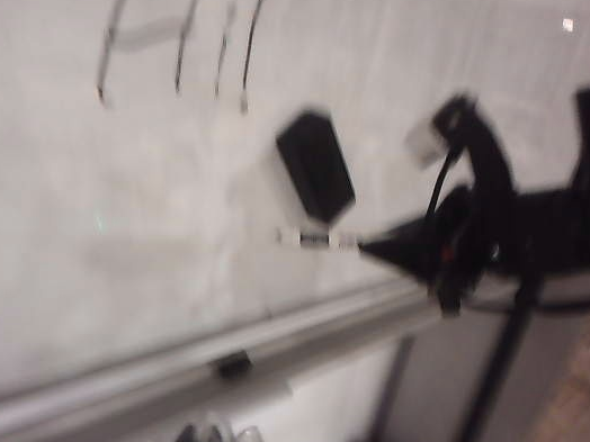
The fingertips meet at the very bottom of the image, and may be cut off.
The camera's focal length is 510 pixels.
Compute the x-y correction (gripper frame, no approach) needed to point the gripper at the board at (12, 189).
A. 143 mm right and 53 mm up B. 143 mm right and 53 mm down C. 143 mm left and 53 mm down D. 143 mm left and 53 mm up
C

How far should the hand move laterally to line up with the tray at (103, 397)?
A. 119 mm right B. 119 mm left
B

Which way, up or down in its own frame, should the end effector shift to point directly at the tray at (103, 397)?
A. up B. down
B

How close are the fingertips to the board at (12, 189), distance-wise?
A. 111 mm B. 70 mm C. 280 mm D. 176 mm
C

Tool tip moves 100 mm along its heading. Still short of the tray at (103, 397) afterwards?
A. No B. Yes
B

